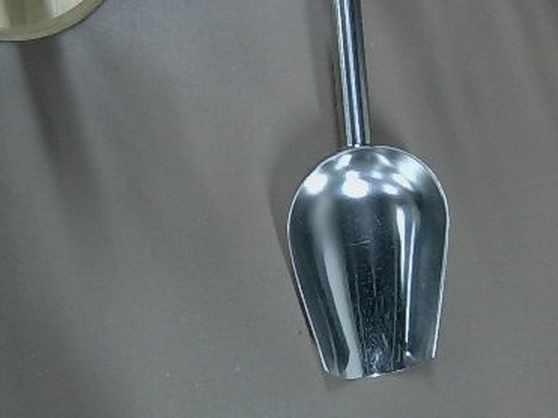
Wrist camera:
Input: How distant is the point at (154, 130) from the point at (21, 57)?
Options: 9.2 cm | 15.1 cm | 5.6 cm | 24.8 cm
Output: 9.2 cm
Input: Give me the range from the camera to the point at (21, 57).
Options: 42.6 cm | 22.0 cm
Output: 42.6 cm
Input: How much distance separates the camera from the point at (512, 360)?
Options: 45.6 cm | 25.0 cm
Output: 45.6 cm
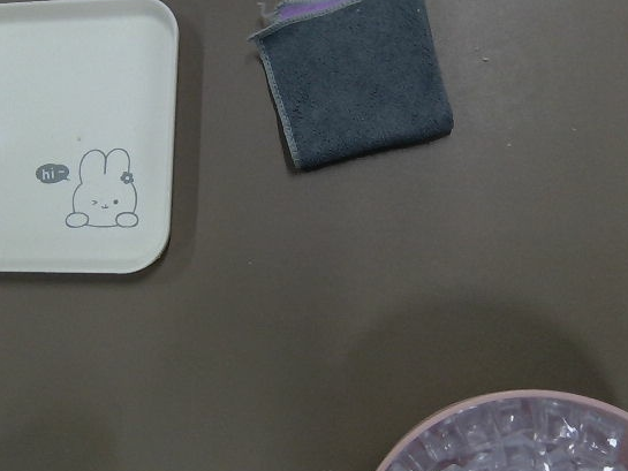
Input: How distant is the point at (294, 363) from the point at (295, 470)?
Options: 3.1 cm | 4.8 cm | 7.4 cm
Output: 7.4 cm
Input: Give me the range from the camera to the point at (295, 470).
Options: 53.4 cm | 37.9 cm
Output: 37.9 cm
Input: How much distance separates the camera from the point at (39, 425)?
Options: 22.9 cm | 39.8 cm
Output: 39.8 cm
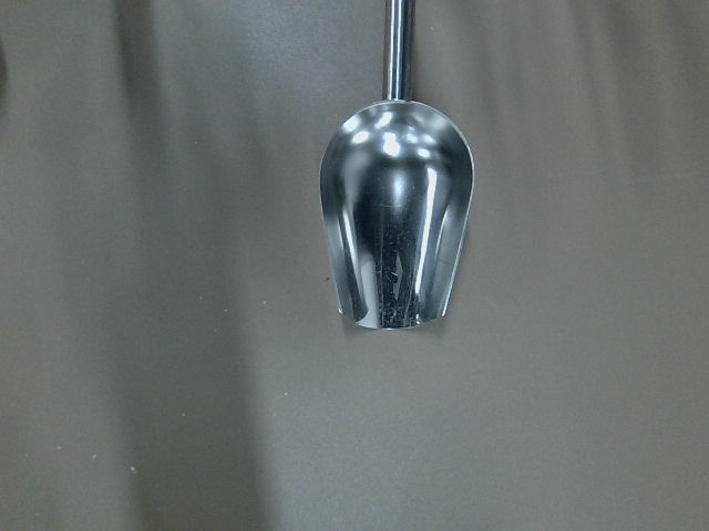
Input: How distant is the point at (694, 104) from the point at (102, 429)?
Options: 26.1 cm | 152.2 cm | 47.0 cm | 84.6 cm
Output: 47.0 cm
Input: Give me the range from the camera to the point at (509, 437).
Options: 35.3 cm | 20.1 cm
Output: 35.3 cm
Input: How much distance separates the camera from the point at (625, 332)?
Options: 14.1 cm | 22.5 cm | 8.9 cm | 35.8 cm
Output: 35.8 cm
